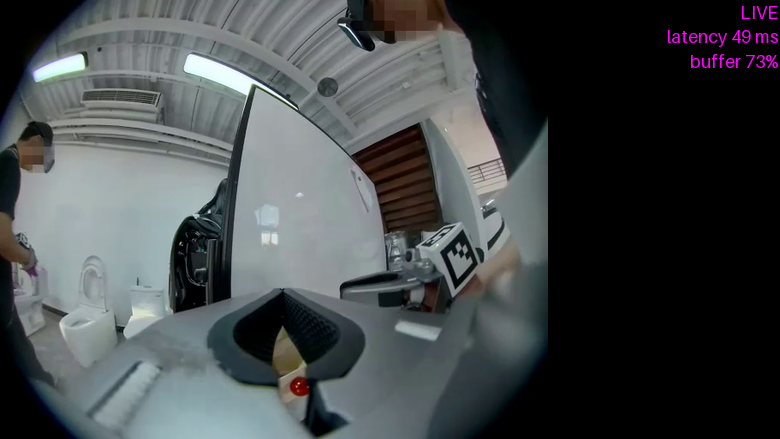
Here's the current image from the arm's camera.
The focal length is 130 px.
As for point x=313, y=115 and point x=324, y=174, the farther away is point x=313, y=115.
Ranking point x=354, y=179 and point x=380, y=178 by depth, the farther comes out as point x=380, y=178.
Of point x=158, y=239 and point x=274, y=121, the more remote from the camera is point x=158, y=239.
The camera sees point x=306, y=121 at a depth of 488 mm.
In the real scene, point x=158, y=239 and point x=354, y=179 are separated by 2273 mm, point to point.
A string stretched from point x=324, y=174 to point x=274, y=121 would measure 263 mm.
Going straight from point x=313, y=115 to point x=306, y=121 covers 1388 mm.
